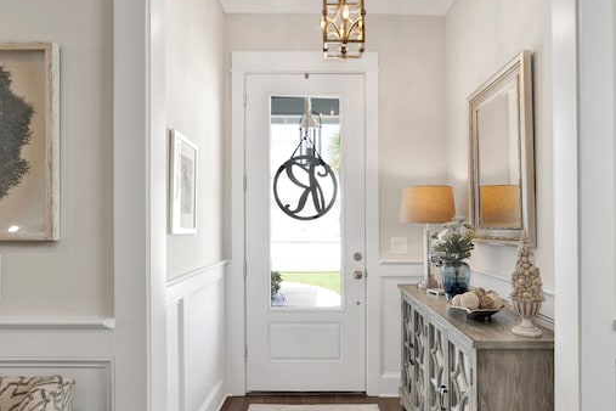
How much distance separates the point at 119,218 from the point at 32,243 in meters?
0.25

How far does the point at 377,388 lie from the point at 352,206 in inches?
52.4

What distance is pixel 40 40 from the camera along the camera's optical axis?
136cm

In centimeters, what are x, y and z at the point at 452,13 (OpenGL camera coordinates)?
(102, 134, -343)

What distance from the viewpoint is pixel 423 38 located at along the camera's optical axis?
3.60m

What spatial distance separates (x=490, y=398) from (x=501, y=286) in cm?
94

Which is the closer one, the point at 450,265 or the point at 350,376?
the point at 450,265

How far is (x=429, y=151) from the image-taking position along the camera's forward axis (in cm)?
356

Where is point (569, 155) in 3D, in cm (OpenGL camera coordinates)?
(68, 13, -125)

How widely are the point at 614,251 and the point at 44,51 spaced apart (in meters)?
1.57

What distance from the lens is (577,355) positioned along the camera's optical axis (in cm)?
121

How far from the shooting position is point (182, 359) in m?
2.47

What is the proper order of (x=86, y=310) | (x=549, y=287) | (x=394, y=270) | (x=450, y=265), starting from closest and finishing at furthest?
(x=86, y=310) < (x=549, y=287) < (x=450, y=265) < (x=394, y=270)

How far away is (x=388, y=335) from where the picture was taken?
11.5 ft

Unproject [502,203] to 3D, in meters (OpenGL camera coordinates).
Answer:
(0.97, 0.01, -2.42)

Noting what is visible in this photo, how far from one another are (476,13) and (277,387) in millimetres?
2832

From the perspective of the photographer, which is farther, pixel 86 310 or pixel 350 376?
pixel 350 376

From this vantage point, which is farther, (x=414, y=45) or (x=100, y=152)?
(x=414, y=45)

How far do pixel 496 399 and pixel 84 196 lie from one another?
57.8 inches

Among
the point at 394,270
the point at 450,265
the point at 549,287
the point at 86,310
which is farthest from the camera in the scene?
the point at 394,270

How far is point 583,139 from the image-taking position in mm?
1211

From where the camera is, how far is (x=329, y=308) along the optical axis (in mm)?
3588

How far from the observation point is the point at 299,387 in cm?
356
